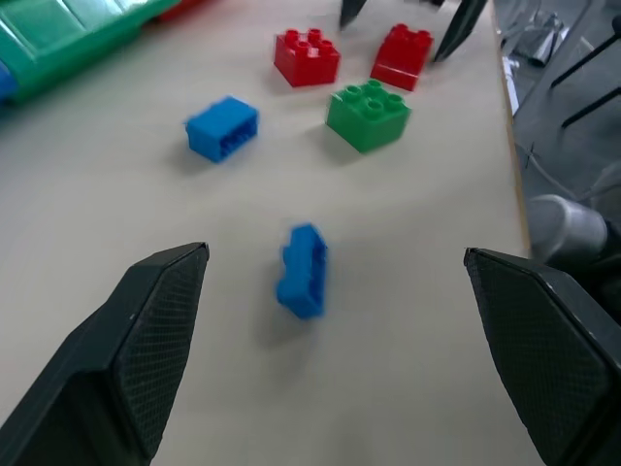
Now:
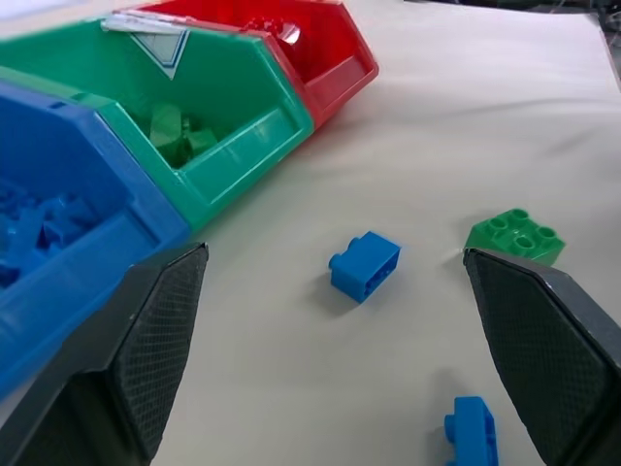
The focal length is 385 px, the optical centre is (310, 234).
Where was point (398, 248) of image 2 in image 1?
[256, 110]
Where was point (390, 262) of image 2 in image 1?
[248, 125]
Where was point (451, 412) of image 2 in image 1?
[288, 244]
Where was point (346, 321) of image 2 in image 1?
[202, 179]
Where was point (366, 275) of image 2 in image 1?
[221, 133]
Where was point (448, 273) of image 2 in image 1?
[307, 138]
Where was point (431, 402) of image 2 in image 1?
[274, 238]
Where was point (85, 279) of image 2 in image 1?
out of view
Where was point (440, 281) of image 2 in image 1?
[298, 144]
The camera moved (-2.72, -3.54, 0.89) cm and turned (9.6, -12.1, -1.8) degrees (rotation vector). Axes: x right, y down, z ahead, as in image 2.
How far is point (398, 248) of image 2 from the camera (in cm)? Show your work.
In image 1: (256, 110)
Lens distortion: small
Without the rotation = (256, 110) rotated by (-9.6, 12.1, 1.8) degrees = (341, 179)
Shift in y = 179 - 248 = -69 px
Pixels from centre = 179 - 234 = -55 px
Depth = (focal length * move down - pixels from centre * move ahead) / shift = (385 * (-3.54) - (-55) * 0.89) / (-69) = (-1362.9 - (-48.95)) / (-69) = -1313.95 / (-69) = 19.0 cm
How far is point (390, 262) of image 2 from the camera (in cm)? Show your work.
In image 1: (248, 125)
Lens distortion: small
Without the rotation = (248, 125) rotated by (-9.6, 12.1, 1.8) degrees = (333, 193)
Shift in y = 193 - 262 = -69 px
Pixels from centre = 193 - 234 = -41 px
Depth = (focal length * move down - pixels from centre * move ahead) / shift = (385 * (-3.54) - (-41) * 0.89) / (-69) = (-1362.9 - (-36.49)) / (-69) = -1326.41 / (-69) = 19.2 cm
